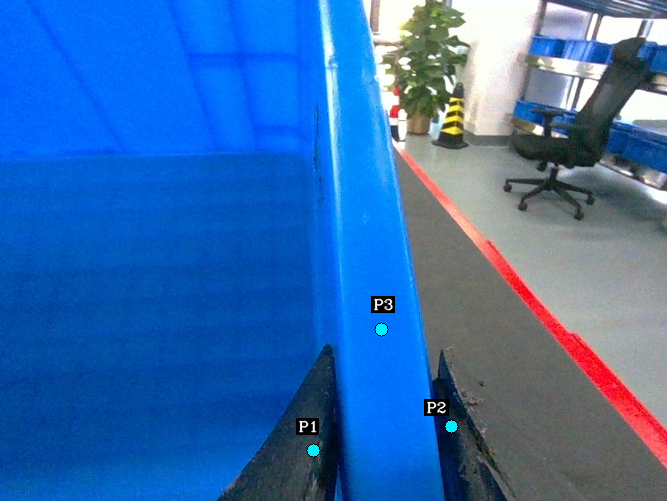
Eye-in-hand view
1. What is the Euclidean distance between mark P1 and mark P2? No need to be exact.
Approx. 3 cm.
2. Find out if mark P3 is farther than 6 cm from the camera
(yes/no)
Yes.
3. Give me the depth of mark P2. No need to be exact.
Approx. 8 cm.
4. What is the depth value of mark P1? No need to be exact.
Approx. 7 cm.
